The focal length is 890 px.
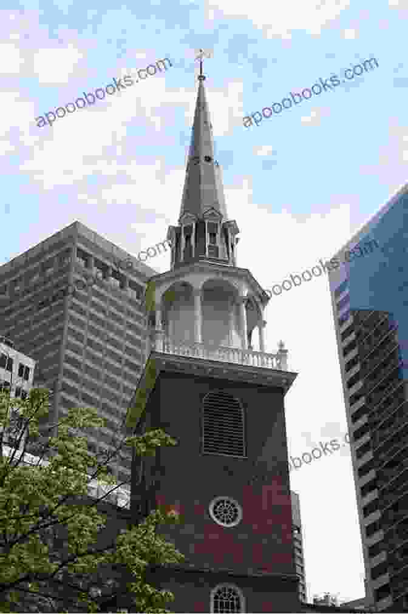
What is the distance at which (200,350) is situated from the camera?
3566 centimetres

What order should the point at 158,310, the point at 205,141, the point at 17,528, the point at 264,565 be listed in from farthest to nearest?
1. the point at 205,141
2. the point at 158,310
3. the point at 264,565
4. the point at 17,528

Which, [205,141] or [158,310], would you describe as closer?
[158,310]

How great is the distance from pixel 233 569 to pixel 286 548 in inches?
91.0

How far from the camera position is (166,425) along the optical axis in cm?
3325

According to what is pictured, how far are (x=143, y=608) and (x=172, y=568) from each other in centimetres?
1011

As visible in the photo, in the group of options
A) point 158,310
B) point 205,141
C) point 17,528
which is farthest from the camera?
point 205,141

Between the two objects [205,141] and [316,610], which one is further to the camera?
[205,141]

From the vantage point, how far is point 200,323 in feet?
121

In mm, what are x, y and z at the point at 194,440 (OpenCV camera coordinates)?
(-349, 4971, 33094)

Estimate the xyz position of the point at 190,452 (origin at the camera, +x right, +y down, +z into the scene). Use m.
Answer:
(-0.50, 5.35, 32.78)

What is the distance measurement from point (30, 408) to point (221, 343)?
17.1m

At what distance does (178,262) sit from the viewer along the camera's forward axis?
133ft

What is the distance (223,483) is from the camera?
3241 centimetres

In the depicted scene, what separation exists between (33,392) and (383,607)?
2588 inches

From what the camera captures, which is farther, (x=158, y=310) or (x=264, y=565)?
(x=158, y=310)

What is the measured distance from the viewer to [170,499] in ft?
104

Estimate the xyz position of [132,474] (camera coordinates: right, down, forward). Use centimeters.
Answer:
(-306, 712, 3794)

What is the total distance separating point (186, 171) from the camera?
44.8 metres

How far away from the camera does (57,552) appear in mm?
30359

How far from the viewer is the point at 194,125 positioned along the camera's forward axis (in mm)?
46406

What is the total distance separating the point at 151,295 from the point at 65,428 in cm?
1813

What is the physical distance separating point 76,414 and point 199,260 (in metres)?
17.5
